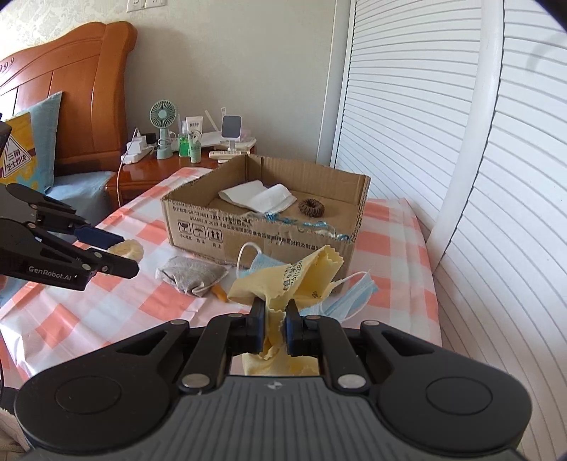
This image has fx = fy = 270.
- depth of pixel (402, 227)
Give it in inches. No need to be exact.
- I'd say 18 in.
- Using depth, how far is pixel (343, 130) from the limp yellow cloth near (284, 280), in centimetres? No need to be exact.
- They're about 97 cm apart.
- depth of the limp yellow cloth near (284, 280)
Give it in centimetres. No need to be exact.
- Roughly 14 cm.
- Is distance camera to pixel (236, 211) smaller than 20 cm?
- no
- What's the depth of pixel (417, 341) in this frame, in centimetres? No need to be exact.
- I'd say 8 cm.
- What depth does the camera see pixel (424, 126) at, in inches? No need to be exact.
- 18 in from the camera.
